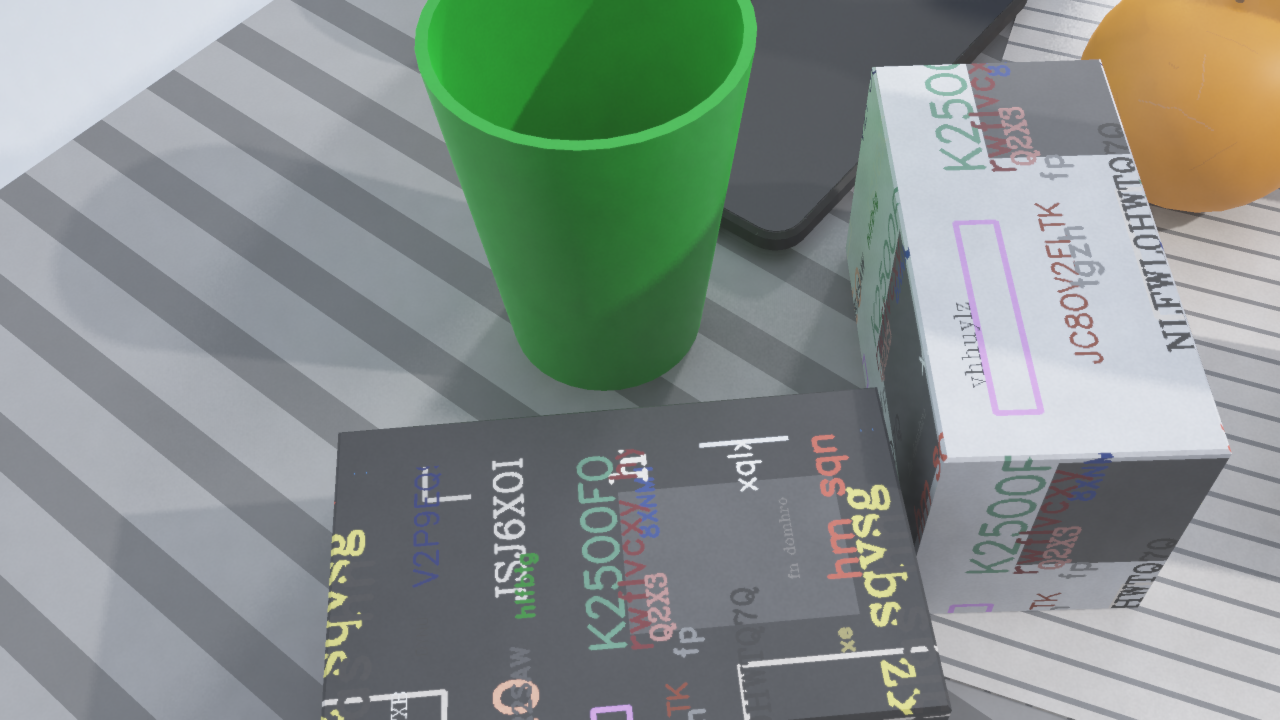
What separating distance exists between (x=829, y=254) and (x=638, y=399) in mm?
80

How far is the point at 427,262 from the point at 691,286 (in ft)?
0.325

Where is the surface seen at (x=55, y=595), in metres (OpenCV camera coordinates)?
(-0.154, 0.062, 0.353)

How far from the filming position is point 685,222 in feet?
1.081

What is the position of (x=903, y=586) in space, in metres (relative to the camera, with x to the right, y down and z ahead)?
(0.055, 0.047, 0.280)

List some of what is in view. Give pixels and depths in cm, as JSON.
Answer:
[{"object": "cup", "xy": [599, 207], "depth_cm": 31.1}]

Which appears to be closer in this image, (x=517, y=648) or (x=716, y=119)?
(x=517, y=648)

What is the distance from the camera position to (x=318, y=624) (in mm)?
346

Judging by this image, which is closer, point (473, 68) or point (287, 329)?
point (473, 68)

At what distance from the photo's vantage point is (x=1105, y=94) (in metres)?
0.346

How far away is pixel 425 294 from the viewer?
41.0cm

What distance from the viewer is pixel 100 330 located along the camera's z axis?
405mm

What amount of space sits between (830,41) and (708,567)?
0.784ft

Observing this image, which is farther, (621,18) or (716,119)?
(621,18)

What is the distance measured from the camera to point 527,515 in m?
0.292

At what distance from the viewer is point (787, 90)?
17.55 inches

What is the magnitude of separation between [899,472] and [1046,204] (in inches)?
2.93

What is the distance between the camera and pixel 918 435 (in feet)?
1.012
